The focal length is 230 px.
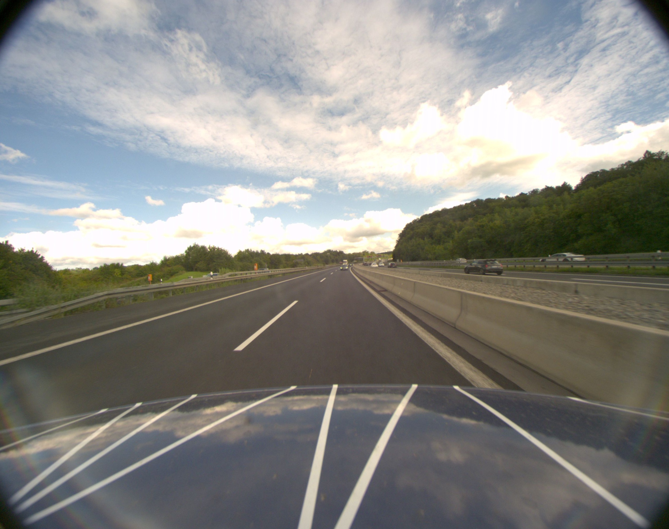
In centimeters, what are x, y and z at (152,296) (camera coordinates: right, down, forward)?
(-984, 161, 1265)

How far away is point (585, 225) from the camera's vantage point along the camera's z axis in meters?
47.5

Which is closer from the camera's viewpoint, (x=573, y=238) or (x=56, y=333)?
(x=56, y=333)

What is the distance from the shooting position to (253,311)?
8.88 metres

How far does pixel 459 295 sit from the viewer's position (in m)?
7.03

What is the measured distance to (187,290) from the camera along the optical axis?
15.3 m

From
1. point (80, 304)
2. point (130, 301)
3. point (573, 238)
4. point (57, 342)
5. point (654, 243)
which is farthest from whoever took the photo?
point (573, 238)

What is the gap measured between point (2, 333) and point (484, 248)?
9130cm

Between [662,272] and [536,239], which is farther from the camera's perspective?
[536,239]

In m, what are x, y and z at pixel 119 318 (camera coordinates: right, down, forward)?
(-7.62, 1.81, 8.27)

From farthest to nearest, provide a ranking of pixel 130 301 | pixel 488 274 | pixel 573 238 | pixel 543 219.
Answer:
pixel 543 219 → pixel 573 238 → pixel 488 274 → pixel 130 301

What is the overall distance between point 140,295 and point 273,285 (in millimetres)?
9237

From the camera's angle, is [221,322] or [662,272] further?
[662,272]

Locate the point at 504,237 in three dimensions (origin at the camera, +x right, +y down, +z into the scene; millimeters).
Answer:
(51287, -8915, 71383)

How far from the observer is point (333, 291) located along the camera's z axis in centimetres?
1439

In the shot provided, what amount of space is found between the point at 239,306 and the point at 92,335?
453 centimetres

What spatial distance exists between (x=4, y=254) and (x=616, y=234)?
10430 centimetres

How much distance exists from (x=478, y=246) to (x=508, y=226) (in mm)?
9980

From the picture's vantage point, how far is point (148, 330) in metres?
6.50

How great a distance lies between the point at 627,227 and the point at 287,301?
60.8 meters

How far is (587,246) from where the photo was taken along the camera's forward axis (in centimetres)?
4553

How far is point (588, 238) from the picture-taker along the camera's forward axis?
154 feet

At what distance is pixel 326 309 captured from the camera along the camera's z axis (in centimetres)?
882
